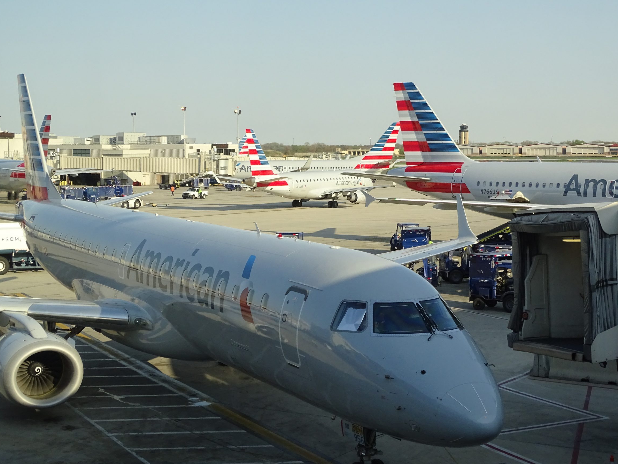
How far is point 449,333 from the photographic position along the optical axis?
36.5ft

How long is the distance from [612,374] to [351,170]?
61758 millimetres

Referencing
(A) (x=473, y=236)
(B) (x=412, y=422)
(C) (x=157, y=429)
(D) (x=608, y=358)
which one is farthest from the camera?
(A) (x=473, y=236)

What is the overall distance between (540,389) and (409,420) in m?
8.28

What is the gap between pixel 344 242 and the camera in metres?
42.7

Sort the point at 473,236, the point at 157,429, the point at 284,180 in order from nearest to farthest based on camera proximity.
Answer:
the point at 157,429 → the point at 473,236 → the point at 284,180

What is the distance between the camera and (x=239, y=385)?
57.8ft

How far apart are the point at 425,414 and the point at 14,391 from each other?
9217mm

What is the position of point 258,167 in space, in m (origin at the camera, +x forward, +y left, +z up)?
(68.01, 5.06, 6.43)

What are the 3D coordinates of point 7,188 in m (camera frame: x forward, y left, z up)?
(74.19, 32.84, 4.76)

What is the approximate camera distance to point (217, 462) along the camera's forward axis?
13.0m

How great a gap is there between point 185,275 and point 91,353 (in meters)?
6.89

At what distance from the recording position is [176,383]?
58.9 feet

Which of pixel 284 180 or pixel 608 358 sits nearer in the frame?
pixel 608 358

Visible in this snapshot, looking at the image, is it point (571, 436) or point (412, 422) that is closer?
point (412, 422)

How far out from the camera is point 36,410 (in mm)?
16046

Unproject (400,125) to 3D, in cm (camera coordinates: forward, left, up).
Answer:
(4377, -595, 687)

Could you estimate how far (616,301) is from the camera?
1229cm

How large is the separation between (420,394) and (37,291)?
23964mm

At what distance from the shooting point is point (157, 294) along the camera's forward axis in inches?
661

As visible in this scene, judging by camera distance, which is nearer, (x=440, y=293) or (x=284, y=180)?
(x=440, y=293)

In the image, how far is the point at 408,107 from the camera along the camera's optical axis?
43.0 metres

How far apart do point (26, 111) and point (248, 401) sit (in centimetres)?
1837
